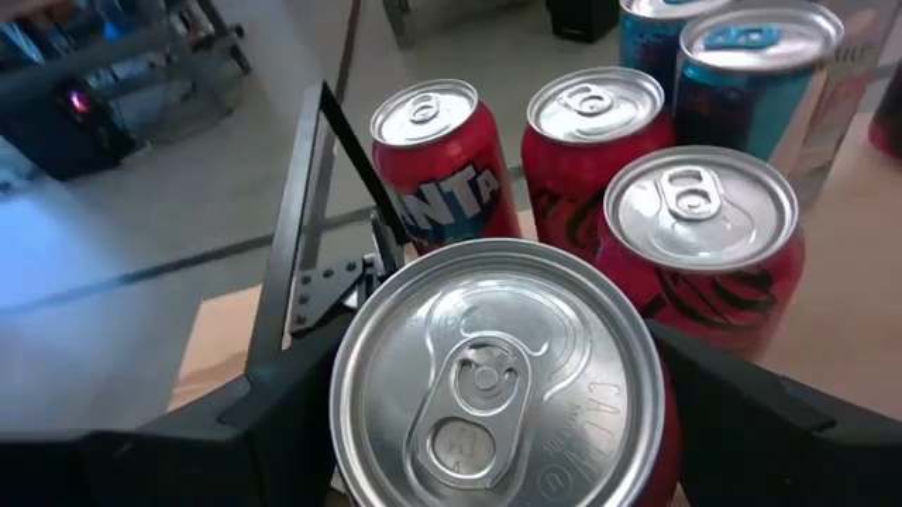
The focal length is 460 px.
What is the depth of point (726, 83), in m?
0.16
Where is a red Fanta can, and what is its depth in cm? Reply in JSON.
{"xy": [431, 159], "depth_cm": 20.6}
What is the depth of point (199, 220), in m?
2.03
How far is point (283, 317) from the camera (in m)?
0.14
